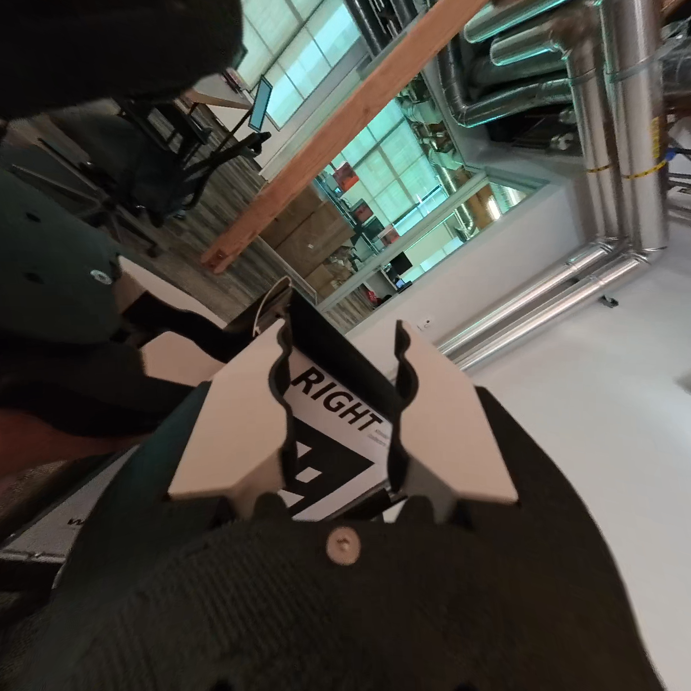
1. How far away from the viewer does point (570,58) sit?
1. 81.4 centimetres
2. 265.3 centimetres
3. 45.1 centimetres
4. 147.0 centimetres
4
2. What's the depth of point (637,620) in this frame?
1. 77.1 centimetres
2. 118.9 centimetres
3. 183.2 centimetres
2
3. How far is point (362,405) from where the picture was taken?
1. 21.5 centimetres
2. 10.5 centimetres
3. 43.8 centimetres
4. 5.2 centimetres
1
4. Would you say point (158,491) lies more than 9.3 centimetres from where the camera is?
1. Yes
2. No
2
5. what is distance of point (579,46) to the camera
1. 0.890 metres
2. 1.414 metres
2
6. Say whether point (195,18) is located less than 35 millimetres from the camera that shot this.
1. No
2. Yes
1
